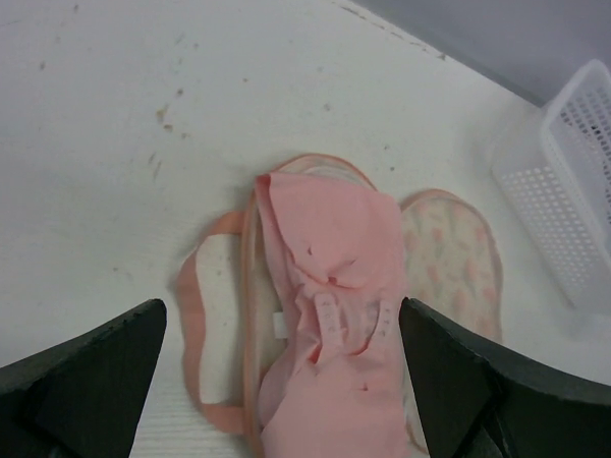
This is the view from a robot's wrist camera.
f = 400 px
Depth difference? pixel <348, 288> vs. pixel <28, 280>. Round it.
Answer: 6 centimeters more distance.
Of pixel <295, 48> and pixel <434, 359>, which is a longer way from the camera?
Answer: Pixel <295, 48> is the farther one.
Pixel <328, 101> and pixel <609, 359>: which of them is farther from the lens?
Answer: Pixel <609, 359>.
